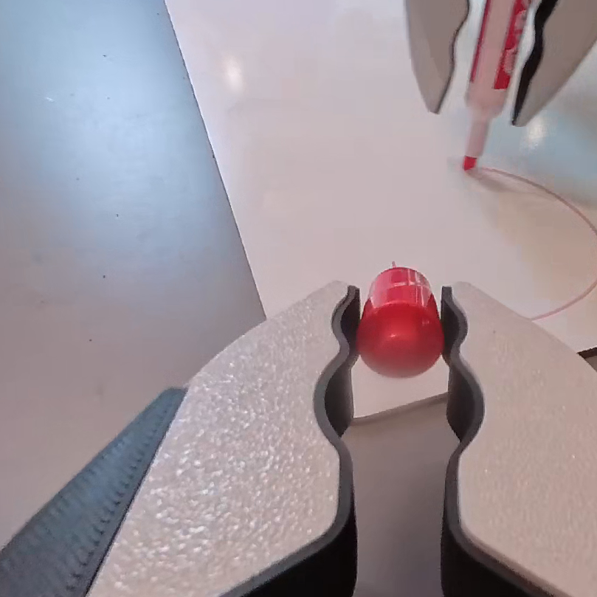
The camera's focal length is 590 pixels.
Is the spot at pixel (589,159) out past 10 centimetres from the camera?
Yes.
Is the spot at pixel (592,554) out past 9 centimetres from the camera?
No.
Is the spot at pixel (13,348) out past 50 centimetres from the camera?
No.
Is the spot at pixel (350,558) out past 6 centimetres from the camera?
Yes.
Is the spot at pixel (108,42) out past 60 centimetres from the camera?
No.
How far is the spot at pixel (589,159) to the spot at pixel (592,554)?
Approx. 24.0 centimetres.
